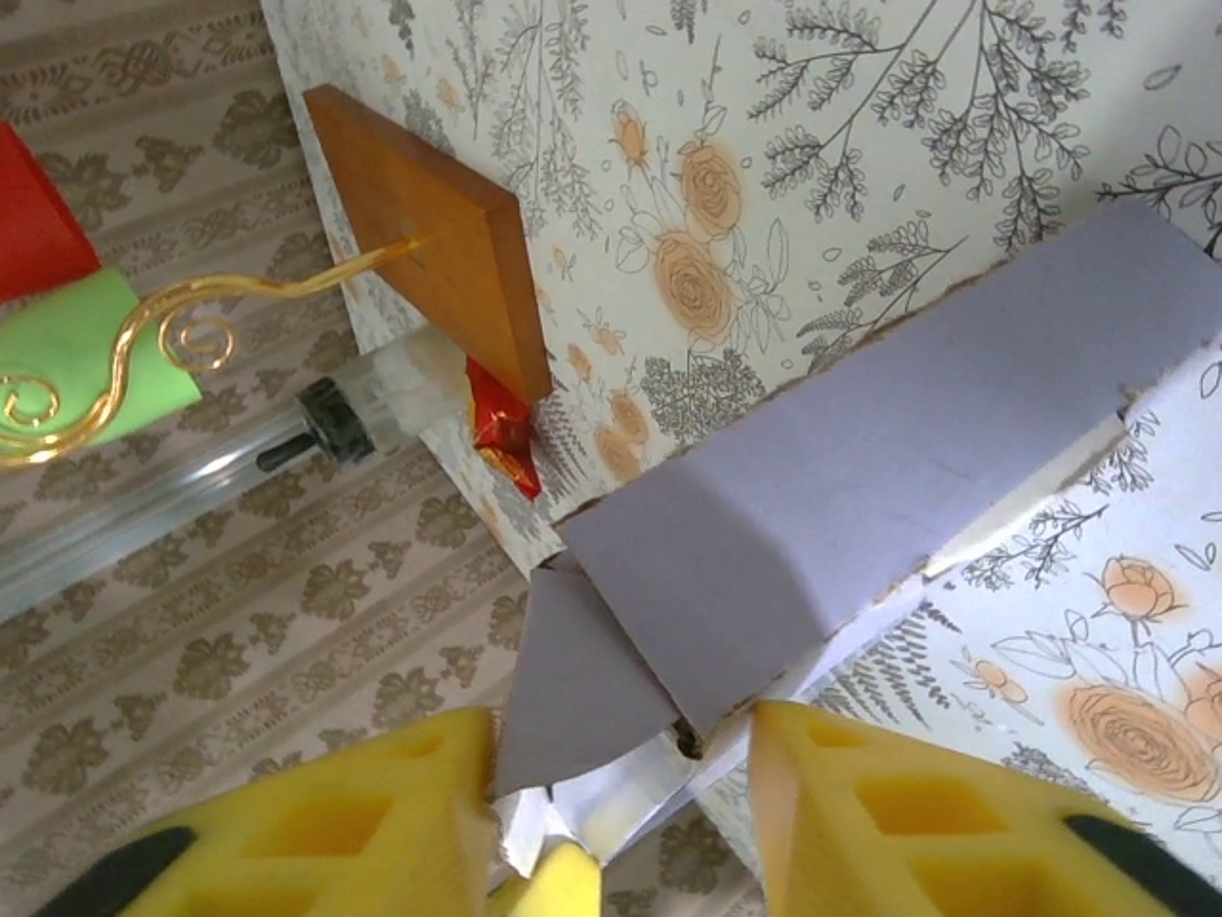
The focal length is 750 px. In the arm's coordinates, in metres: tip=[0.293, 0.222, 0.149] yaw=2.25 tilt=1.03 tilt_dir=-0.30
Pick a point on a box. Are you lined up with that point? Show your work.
Box: at (898, 478)
Where the gripper would land, going straight down: (1192, 297)
Gap right in the picture ≈ -0.003 m
Gap up in the picture ≈ 0.012 m (measured parallel to the ground, though from here the point appears below the landing spot)
Picture right, in the arm's axes = (cos(yaw), sin(yaw)) = (cos(2.25), sin(2.25)) = (-0.628, 0.778)
Picture up, in the arm's axes = (-sin(yaw), cos(yaw)) = (-0.778, -0.628)
Move = gap right · picture right + gap up · picture up = -0.003 · (-0.628, 0.778) + 0.012 · (-0.778, -0.628) = (-0.007, -0.010) m
Goal = tip + move = (0.293, 0.222) + (-0.007, -0.010) = (0.286, 0.212) m
Length of the move = √((-0.007)² + (-0.010)²) = 0.012 m
Lined up (within 0.02 m)? 0.012 < 0.02, so yes
